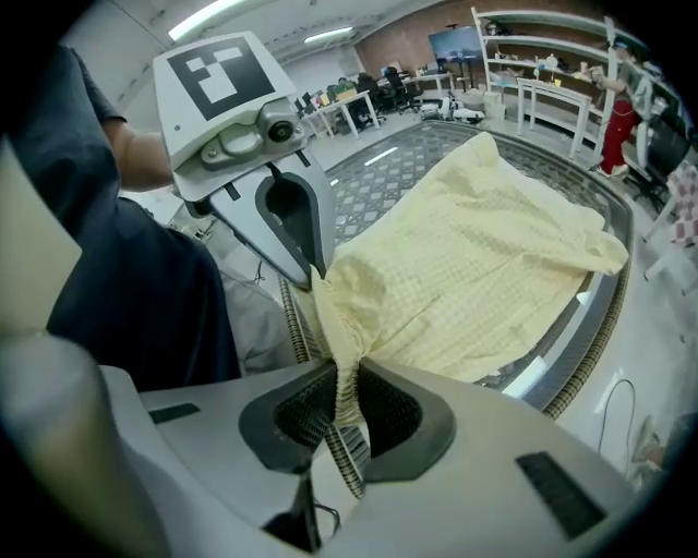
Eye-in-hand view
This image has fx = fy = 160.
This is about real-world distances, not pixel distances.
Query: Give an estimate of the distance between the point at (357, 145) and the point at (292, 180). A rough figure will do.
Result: 3094 mm.
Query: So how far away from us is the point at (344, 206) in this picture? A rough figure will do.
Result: 322 mm.
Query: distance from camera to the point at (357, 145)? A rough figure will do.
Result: 2316 mm.
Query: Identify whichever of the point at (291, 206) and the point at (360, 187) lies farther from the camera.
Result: The point at (360, 187).
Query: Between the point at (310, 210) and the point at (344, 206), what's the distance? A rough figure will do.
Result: 214 mm.
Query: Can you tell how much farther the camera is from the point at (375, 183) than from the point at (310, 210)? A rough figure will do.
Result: 193 mm.
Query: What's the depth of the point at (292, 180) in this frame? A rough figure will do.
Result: 116 mm.
